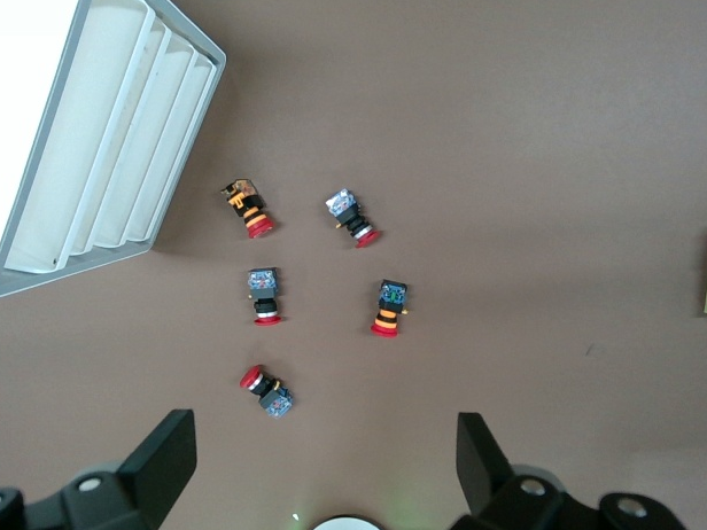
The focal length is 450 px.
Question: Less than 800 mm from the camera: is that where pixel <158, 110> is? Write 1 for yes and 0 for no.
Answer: 1

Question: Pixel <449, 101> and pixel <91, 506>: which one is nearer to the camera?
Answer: Pixel <91, 506>.

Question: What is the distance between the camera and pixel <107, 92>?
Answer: Around 388 mm.

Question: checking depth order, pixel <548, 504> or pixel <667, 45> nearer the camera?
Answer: Pixel <548, 504>.

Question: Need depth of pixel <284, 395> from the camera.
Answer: Around 644 mm.

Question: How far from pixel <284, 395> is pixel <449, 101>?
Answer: Around 467 mm.

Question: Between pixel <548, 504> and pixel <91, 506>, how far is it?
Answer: Around 101 mm.

